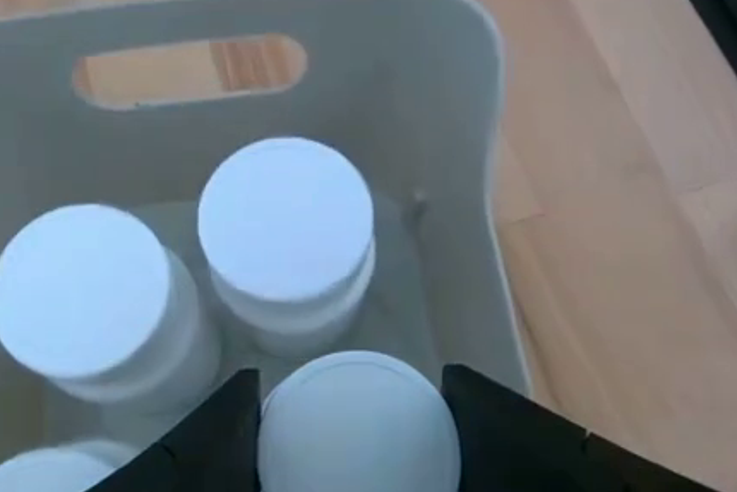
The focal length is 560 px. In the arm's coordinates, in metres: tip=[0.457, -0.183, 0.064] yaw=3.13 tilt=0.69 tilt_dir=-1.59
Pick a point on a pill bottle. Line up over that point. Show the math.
Pill bottle: at (355, 460)
Spot straight below the gripper: (347, 385)
Error right in the image ≈ -0.001 m
Error up in the image ≈ -0.015 m
Image right, in the arm's axes = (cos(yaw), sin(yaw)) = (cos(3.13), sin(3.13)) = (-1.000, 0.012)
Image up, in the arm's axes = (-sin(yaw), cos(yaw)) = (-0.012, -1.000)
Move = error right × image right + error up × image up = -0.001 × (-1.000, 0.012) + (-0.015) × (-0.012, -1.000) = (0.001, 0.015) m
Target = tip + move = (0.457, -0.183) + (0.001, 0.015) = (0.458, -0.168) m
Length of the move = √(0.001² + 0.015²) = 0.015 m
Lined up before the move (within 0.02 m)? 0.015 < 0.02, so yes
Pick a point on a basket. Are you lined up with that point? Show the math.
Basket: at (472, 232)
Spot straight below the gripper: (347, 385)
Error right in the image ≈ 0.034 m
Error up in the image ≈ 0.039 m
Image right, in the arm's axes = (cos(yaw), sin(yaw)) = (cos(3.13), sin(3.13)) = (-1.000, 0.012)
Image up, in the arm's axes = (-sin(yaw), cos(yaw)) = (-0.012, -1.000)
Move = error right × image right + error up × image up = 0.034 × (-1.000, 0.012) + 0.039 × (-0.012, -1.000) = (-0.034, -0.039) m
Target = tip + move = (0.457, -0.183) + (-0.034, -0.039) = (0.423, -0.222) m
Length of the move = √((-0.034)² + (-0.039)²) = 0.052 m
Lined up (within 0.02 m)? 0.052 ≥ 0.02, so no
